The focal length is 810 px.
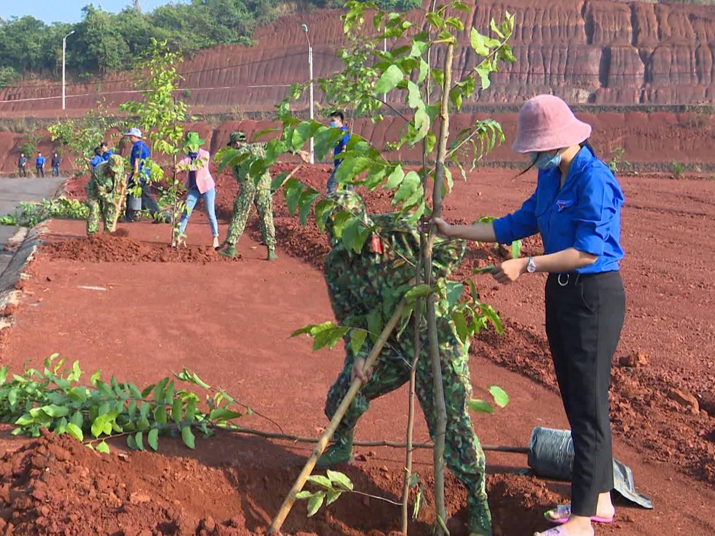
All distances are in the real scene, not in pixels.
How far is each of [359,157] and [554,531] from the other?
1782 millimetres

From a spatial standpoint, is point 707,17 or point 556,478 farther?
point 707,17

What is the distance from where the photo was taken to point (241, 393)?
5415 mm

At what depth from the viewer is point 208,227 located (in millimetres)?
14610

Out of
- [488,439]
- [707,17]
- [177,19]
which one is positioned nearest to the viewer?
[488,439]

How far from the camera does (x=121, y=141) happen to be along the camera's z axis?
13094mm

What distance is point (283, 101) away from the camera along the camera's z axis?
3.66 meters

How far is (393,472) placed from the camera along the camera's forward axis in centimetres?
421

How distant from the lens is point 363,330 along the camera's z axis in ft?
10.8

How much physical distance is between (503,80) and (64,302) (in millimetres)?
56138

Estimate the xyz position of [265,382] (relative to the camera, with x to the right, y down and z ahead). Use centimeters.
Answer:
(-65, 81, 570)

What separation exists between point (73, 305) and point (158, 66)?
16.9 ft

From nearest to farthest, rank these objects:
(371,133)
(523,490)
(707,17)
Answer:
1. (523,490)
2. (371,133)
3. (707,17)

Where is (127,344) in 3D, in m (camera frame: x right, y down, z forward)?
(-1.84, 0.61, 6.42)

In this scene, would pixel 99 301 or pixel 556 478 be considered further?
pixel 99 301

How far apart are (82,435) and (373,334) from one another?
163cm

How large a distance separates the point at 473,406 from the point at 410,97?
1360mm

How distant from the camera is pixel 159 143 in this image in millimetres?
11027

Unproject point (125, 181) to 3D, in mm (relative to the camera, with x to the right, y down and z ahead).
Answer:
(-3436, -1275, 11870)

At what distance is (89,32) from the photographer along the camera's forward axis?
70917mm

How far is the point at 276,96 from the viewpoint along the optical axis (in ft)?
205

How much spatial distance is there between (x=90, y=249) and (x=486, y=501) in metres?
7.94

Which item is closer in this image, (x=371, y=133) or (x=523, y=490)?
(x=523, y=490)
